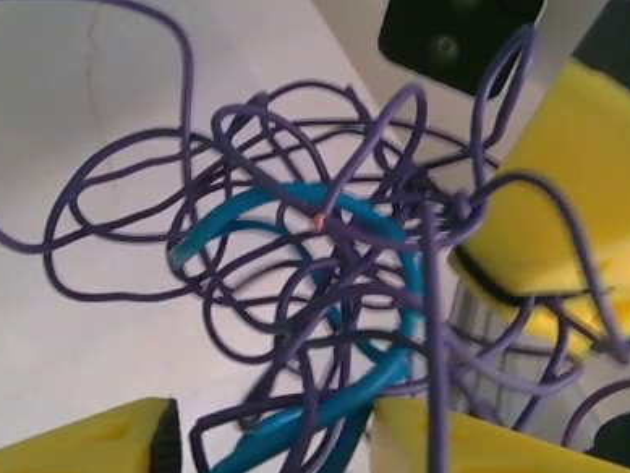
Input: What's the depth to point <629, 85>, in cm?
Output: about 11.0 centimetres
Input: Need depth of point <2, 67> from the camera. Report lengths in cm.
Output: about 23.8 centimetres
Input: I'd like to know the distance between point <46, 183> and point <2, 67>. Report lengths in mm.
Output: about 51 millimetres
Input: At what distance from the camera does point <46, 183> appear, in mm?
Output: about 235 millimetres
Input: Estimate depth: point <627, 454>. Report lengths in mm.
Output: about 335 millimetres
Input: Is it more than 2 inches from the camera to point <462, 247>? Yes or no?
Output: yes
